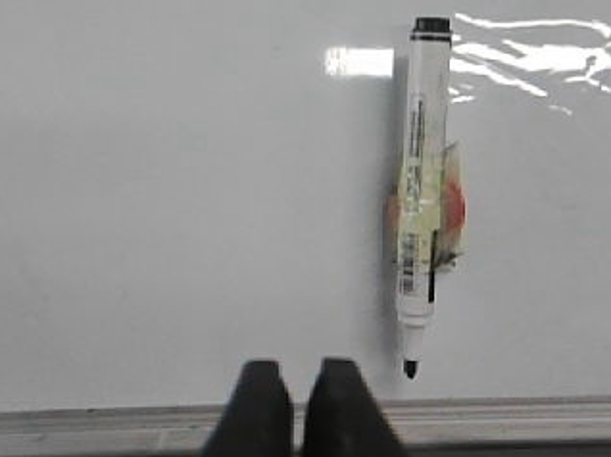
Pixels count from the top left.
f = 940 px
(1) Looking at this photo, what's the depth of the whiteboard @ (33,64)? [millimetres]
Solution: around 358mm
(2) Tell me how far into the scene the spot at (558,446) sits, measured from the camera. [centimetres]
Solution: around 38.9cm
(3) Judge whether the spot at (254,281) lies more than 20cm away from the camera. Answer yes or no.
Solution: yes
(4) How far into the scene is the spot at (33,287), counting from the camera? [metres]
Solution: around 0.369m
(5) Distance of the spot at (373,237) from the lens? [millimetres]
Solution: around 371mm
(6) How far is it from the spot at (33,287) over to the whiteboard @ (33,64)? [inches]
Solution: around 3.4in
